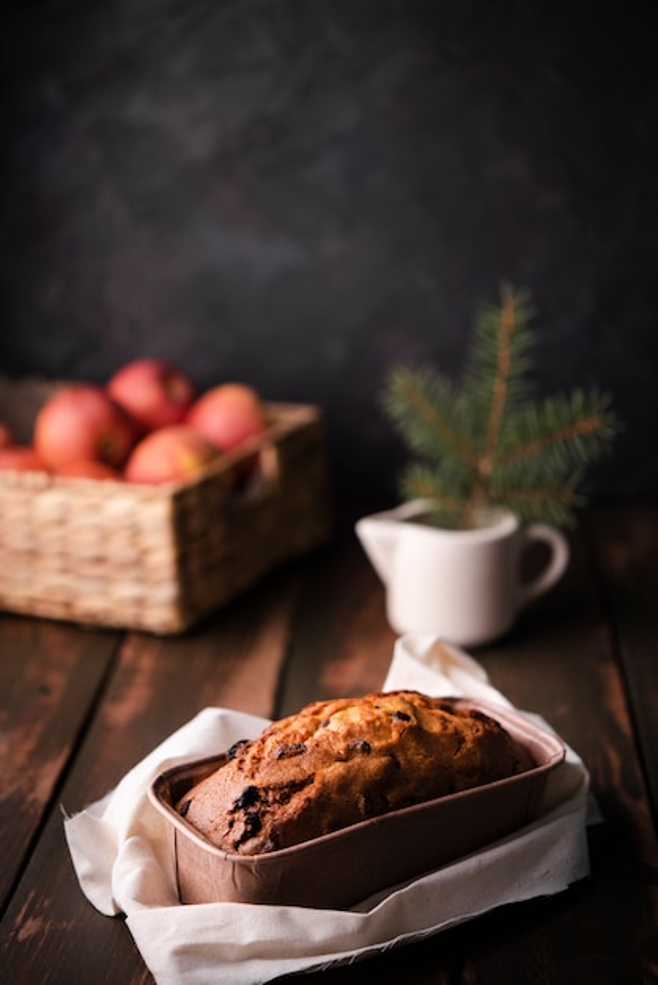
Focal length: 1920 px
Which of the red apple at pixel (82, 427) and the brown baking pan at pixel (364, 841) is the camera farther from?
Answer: That would be the red apple.
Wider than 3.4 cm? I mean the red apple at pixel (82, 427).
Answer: Yes.
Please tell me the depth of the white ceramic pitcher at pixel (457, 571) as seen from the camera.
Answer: It's 128.6 cm away.
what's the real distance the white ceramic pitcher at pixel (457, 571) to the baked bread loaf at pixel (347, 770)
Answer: 34.1 cm
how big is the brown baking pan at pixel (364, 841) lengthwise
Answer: It's 20.2 cm long.
